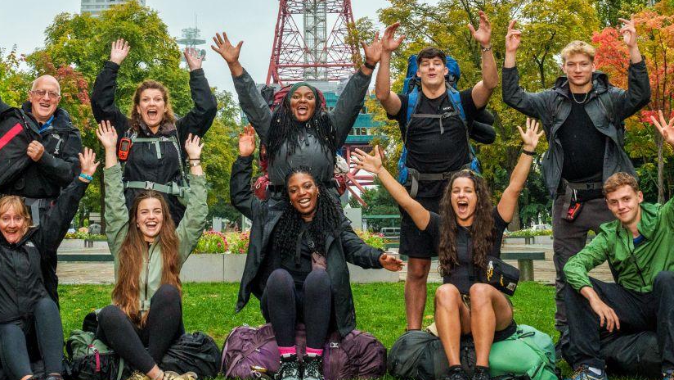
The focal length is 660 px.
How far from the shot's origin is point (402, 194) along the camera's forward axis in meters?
4.44

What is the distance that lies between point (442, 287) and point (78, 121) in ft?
76.1

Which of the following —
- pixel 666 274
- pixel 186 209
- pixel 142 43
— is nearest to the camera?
pixel 666 274

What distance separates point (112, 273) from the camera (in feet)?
48.0

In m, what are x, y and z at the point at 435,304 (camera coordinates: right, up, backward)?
(0.62, -0.72, -4.22)

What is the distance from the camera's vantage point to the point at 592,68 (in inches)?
198

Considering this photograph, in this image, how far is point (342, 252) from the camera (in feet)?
15.2

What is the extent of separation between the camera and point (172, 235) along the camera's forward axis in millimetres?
4481

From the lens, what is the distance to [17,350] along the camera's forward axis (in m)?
3.70

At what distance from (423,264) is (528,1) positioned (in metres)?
18.1

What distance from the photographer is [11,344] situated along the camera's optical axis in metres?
3.70

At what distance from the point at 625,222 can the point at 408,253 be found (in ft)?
5.18

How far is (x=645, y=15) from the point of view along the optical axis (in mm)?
18176

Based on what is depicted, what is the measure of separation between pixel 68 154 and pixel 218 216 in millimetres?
70387

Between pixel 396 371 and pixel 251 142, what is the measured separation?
1906 millimetres

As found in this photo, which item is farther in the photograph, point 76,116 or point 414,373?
point 76,116

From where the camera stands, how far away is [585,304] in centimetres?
420

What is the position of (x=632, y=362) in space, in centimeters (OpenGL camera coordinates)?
(187, -109, -426)

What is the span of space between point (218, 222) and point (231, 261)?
31.6 metres

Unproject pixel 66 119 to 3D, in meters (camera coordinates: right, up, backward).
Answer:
(-2.12, 0.55, -5.12)

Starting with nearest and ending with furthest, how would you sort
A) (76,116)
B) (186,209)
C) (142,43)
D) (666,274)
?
(666,274), (186,209), (76,116), (142,43)

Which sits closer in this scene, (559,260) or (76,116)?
(559,260)

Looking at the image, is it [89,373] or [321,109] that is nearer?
[89,373]
